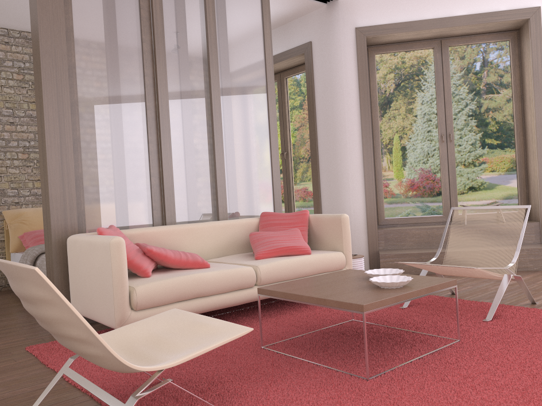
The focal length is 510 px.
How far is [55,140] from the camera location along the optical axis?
394cm

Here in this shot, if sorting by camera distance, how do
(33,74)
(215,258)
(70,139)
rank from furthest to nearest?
(33,74), (215,258), (70,139)

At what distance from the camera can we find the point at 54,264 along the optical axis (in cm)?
391

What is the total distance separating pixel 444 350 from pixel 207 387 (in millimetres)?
1337

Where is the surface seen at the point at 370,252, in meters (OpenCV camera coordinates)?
(1.17, 0.59, 6.00)

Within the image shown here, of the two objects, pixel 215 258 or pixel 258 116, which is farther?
pixel 258 116

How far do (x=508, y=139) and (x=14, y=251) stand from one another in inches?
237

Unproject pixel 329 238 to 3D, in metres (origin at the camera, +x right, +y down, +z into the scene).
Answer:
(0.53, 0.33, 4.62)

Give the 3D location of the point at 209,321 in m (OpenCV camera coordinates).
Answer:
(-0.28, 0.55, 2.37)

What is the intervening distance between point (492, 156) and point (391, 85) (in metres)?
1.50

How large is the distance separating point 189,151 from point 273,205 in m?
1.09

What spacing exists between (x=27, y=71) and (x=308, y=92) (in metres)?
3.58

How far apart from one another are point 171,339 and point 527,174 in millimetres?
5187

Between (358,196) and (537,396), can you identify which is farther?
(358,196)

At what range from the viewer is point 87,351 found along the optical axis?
6.14 ft

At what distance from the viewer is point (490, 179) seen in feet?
20.1

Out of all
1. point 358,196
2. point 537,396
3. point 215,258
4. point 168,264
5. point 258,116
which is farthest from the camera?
point 358,196

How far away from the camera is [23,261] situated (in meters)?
5.26

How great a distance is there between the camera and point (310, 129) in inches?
255

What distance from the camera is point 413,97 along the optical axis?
625 centimetres

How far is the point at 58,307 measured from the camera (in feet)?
5.74

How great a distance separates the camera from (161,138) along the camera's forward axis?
4574mm
